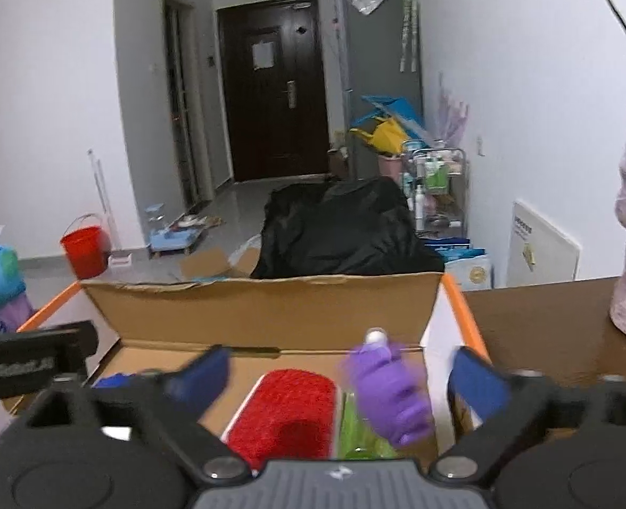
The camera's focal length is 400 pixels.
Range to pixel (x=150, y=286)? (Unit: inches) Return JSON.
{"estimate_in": 12.9}
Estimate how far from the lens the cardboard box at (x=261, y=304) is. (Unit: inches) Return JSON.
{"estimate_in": 12.5}
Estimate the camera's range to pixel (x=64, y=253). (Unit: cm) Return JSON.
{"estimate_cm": 267.9}
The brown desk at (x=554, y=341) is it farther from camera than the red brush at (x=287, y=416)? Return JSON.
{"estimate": true}
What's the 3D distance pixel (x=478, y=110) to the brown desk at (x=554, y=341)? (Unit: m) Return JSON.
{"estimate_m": 1.482}
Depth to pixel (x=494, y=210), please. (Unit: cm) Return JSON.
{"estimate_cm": 143.8}
